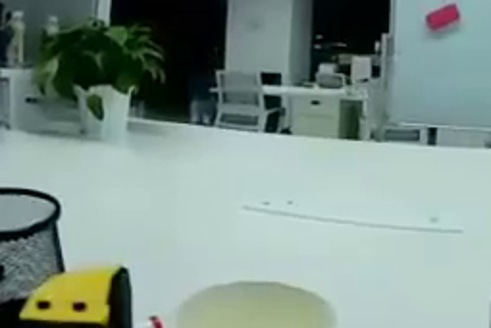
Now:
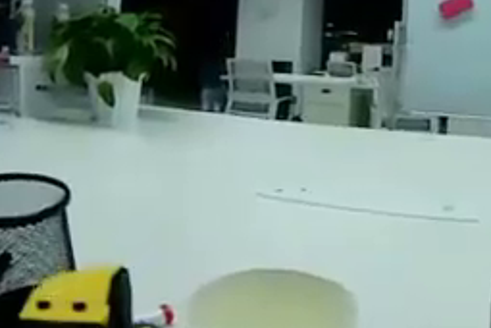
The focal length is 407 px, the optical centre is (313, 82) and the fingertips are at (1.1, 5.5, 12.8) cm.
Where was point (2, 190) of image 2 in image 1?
out of view
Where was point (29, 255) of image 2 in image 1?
[22, 268]
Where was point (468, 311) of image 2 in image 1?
[454, 322]
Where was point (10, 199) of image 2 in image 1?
[2, 213]
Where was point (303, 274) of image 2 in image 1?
[286, 286]
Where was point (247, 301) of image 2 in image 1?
[232, 313]
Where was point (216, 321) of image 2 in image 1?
out of view
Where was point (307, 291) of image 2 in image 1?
[290, 302]
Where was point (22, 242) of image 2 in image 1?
[14, 255]
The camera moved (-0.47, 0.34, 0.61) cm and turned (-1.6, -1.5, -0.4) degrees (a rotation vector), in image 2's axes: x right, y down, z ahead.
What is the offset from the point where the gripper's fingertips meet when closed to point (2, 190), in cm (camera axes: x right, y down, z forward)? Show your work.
Match in image 1: out of view, so can't triangulate
Depth by eye ~ 21.8 cm
Right of the camera ~ -22.0 cm
Down from the camera ~ 7.6 cm
From the fingertips = (right, down, depth) - fingertips = (-22.0, 7.6, 21.8) - (1.1, 5.5, 12.8) = (-23.1, 2.1, 9.0) cm
Would closing now pinch that exact spot? no
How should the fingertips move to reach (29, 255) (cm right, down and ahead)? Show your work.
Match in image 1: (22, 268)
Lens distortion: too large to triangulate
Depth by eye ~ 17.4 cm
Right of the camera ~ -16.2 cm
Down from the camera ~ 9.9 cm
From the fingertips = (right, down, depth) - fingertips = (-16.2, 9.9, 17.4) - (1.1, 5.5, 12.8) = (-17.3, 4.4, 4.6) cm
Would closing now pinch that exact spot? no
